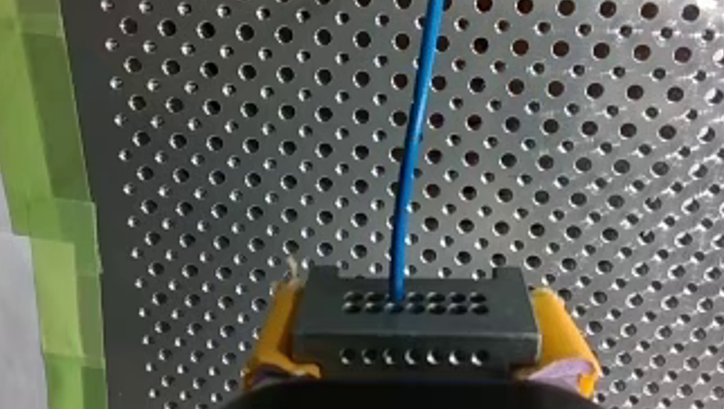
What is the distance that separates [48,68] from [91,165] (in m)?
0.055

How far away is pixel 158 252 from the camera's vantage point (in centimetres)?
40.7

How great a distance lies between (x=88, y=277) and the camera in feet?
1.374

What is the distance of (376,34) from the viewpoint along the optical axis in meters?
0.344

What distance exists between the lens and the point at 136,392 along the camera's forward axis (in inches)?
17.64

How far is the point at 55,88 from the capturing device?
0.376 metres

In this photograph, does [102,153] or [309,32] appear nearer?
[309,32]

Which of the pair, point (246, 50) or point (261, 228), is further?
point (261, 228)

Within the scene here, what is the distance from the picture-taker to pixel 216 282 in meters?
0.410

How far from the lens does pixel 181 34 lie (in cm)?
35.6

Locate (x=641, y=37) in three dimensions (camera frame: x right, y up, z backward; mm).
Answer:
(139, 83, -329)

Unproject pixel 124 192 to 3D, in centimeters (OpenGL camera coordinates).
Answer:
(-13.4, 0.7, -39.4)

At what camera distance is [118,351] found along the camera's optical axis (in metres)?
0.437

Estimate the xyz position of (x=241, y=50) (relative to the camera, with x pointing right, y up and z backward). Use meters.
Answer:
(-0.062, 0.079, -0.355)

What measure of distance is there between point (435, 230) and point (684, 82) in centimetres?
15.1

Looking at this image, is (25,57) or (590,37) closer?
(590,37)

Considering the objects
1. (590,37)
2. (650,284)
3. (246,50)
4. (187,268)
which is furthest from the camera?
(187,268)

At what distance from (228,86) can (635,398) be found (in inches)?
12.06

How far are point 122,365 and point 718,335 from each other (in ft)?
1.198

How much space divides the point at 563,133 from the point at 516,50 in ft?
0.166

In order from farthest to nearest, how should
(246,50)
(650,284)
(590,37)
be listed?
(650,284)
(246,50)
(590,37)

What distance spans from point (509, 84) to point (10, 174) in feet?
0.927

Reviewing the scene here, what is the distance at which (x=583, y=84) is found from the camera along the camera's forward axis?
341mm
